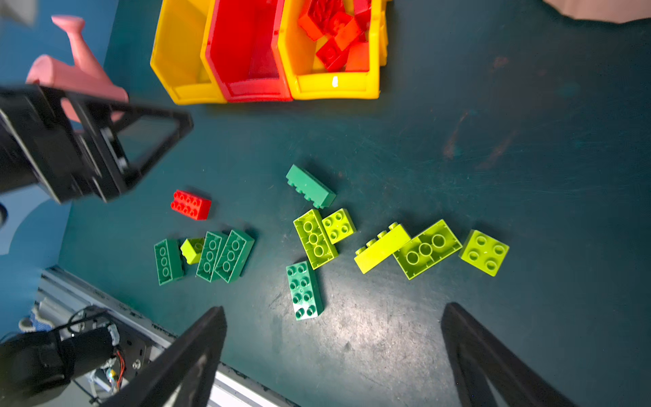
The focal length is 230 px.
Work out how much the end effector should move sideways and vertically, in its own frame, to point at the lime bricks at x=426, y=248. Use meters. Right: 0.11 meters and down: 0.07 meters.
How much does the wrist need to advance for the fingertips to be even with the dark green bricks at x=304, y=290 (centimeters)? ~15 centimeters.
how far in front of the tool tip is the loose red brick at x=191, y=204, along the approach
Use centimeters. ~27 centimeters.
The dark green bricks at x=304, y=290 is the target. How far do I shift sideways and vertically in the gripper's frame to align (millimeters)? Left: 31 millimeters and down: 143 millimeters.
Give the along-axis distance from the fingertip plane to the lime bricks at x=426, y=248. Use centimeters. ~14 centimeters.
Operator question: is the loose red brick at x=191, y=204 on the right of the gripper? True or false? False.
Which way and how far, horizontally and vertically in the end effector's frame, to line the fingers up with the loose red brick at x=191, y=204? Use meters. Left: 0.22 meters and down: 0.09 meters.
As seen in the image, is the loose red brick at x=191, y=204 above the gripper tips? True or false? True.
